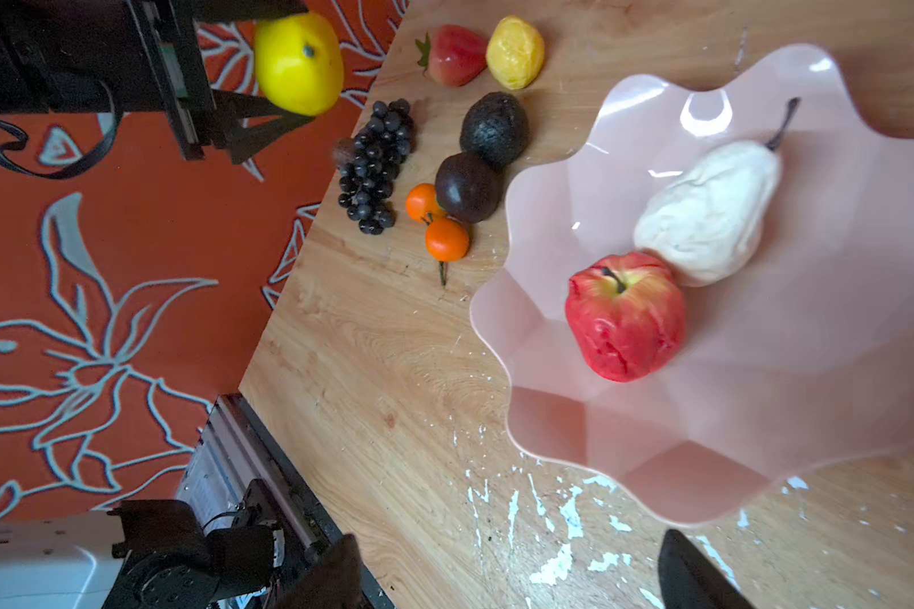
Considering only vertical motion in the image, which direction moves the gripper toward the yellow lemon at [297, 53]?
up
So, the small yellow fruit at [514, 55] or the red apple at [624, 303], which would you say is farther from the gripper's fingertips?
the small yellow fruit
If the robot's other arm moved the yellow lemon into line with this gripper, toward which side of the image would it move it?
right
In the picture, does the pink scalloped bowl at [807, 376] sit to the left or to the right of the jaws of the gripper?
right
